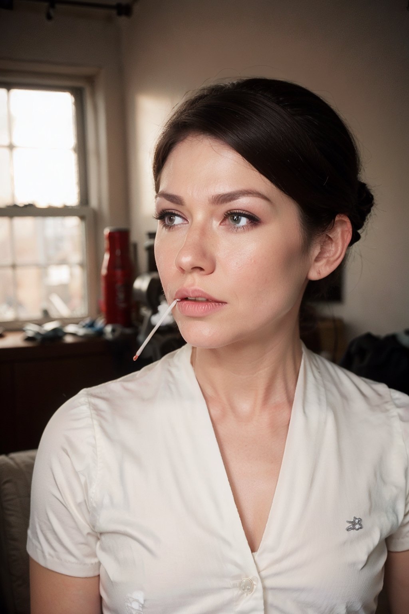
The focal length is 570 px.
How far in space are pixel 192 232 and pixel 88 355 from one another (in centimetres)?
183

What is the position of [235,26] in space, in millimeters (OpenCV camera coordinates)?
(111, -990, 2006)

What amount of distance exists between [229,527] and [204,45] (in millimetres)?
1946

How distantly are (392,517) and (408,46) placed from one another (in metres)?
1.06

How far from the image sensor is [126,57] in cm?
310

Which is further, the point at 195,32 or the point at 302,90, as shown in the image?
the point at 195,32

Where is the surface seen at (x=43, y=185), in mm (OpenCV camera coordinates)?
(-919, -693, 3238)

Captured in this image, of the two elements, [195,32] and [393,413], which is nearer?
[393,413]

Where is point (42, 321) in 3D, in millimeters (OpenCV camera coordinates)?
(-920, 83, 3229)

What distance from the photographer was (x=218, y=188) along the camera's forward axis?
873 millimetres

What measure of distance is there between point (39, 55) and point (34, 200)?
77 centimetres

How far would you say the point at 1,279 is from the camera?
10.3 ft

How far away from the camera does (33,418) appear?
251 cm

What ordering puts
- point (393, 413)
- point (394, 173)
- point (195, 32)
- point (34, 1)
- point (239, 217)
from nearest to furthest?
point (239, 217) → point (393, 413) → point (394, 173) → point (195, 32) → point (34, 1)

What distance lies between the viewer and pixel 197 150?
919 mm

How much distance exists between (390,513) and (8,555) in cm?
73

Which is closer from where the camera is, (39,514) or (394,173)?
(39,514)

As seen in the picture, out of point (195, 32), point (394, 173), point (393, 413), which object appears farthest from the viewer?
point (195, 32)

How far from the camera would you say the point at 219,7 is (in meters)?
2.11

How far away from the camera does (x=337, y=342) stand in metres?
1.73

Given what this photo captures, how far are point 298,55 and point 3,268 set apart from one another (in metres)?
2.07

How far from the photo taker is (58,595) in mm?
905

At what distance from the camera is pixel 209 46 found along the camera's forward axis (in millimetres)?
2211
